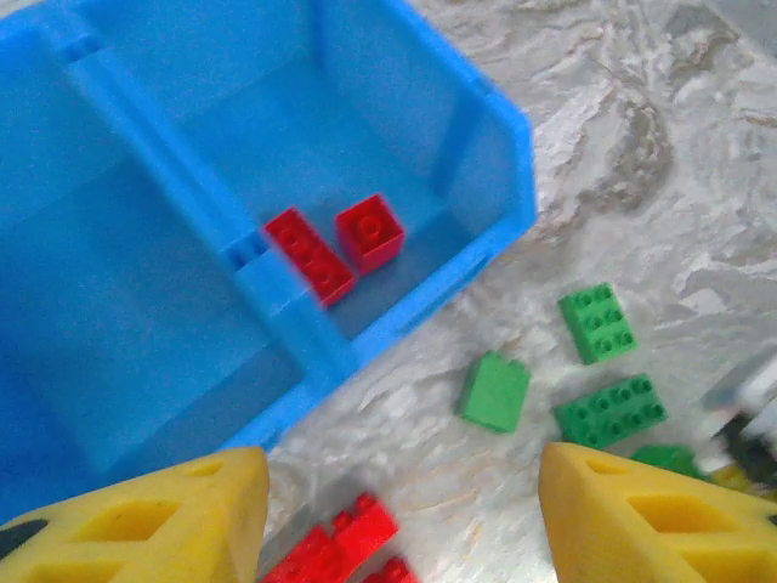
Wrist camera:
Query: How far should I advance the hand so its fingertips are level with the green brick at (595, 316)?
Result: 20.6 centimeters
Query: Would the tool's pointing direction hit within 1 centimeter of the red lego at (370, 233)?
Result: No
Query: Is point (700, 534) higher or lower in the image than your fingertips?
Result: Lower
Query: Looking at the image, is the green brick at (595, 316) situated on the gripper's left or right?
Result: Right
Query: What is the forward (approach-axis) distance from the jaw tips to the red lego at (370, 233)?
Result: 21.6 centimeters
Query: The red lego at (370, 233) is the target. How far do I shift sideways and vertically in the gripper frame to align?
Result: Left by 1.9 centimeters and down by 2.4 centimeters
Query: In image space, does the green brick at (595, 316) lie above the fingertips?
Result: Yes
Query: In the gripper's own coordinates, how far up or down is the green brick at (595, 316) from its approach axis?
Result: Down by 7.7 centimeters
